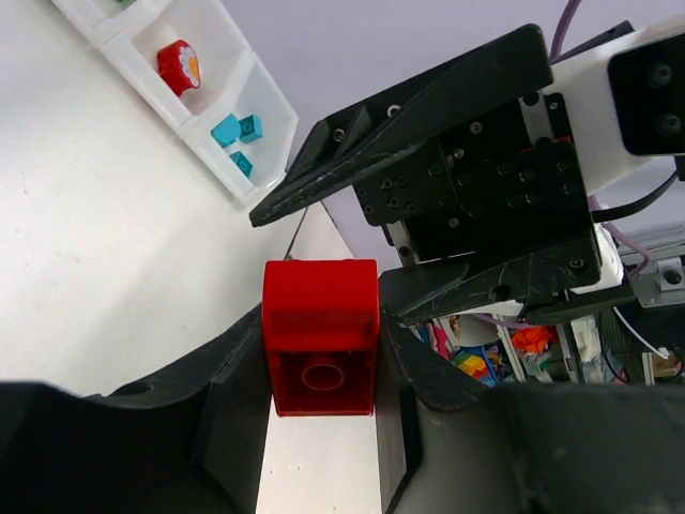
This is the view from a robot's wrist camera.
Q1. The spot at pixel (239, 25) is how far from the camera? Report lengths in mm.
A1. 639

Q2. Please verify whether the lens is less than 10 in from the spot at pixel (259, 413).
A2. Yes

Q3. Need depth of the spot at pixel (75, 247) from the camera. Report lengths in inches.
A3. 14.5

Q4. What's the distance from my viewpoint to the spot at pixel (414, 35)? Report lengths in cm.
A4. 61.1

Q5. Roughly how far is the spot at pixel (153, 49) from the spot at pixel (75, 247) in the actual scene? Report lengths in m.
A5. 0.282

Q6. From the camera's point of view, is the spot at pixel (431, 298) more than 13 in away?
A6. No

